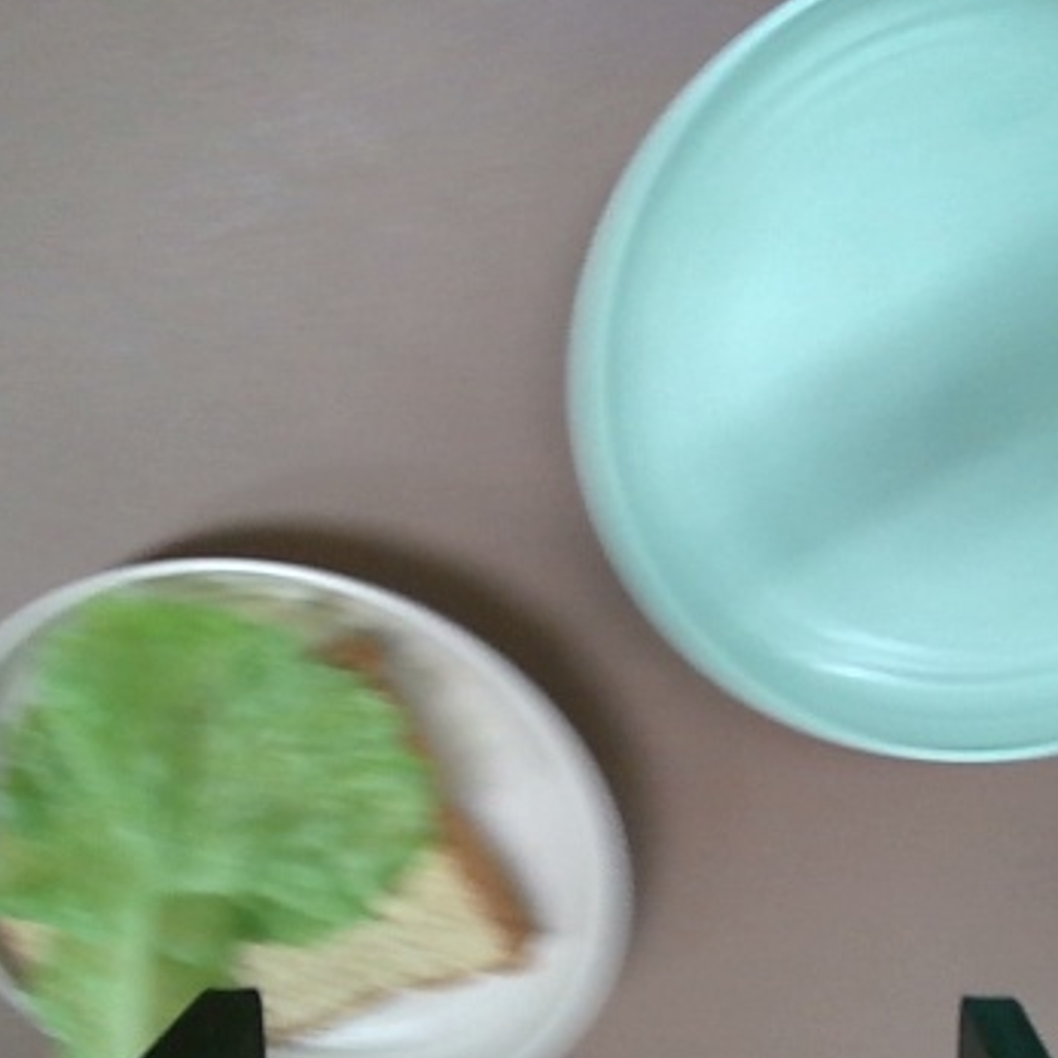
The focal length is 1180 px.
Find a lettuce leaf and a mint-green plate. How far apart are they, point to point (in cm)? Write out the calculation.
Lettuce leaf: pixel (211, 794), depth ≈ 31.3 cm
Mint-green plate: pixel (1016, 327), depth ≈ 29.1 cm
Difference in the image plane ≈ 24.0 cm
Depth difference = 31.3 - 29.1 = 2.2 cm
Total distance = √(difference in the image plane² + depth difference²) = √(24.0² + 2.2²) = 24.1 cm
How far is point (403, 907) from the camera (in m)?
0.343
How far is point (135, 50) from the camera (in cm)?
27.7
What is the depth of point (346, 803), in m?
0.319
